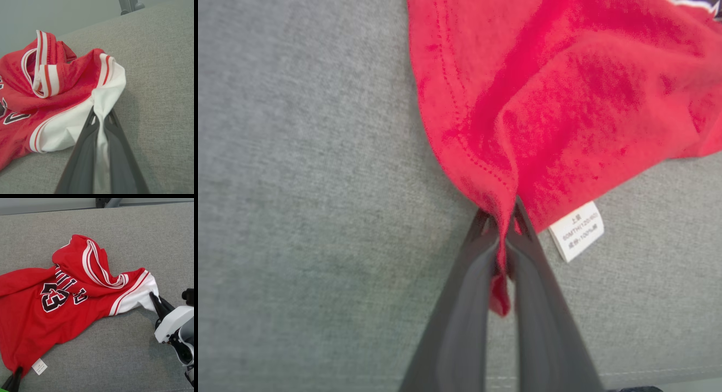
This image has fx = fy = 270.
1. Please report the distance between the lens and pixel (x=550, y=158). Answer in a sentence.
The picture puts pixel (x=550, y=158) at a depth of 114 millimeters.
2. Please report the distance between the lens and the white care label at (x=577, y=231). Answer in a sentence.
The picture puts the white care label at (x=577, y=231) at a depth of 118 millimeters.
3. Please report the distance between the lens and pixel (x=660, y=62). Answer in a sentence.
The picture puts pixel (x=660, y=62) at a depth of 112 millimeters.
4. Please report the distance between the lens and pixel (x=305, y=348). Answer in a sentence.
The picture puts pixel (x=305, y=348) at a depth of 95 millimeters.
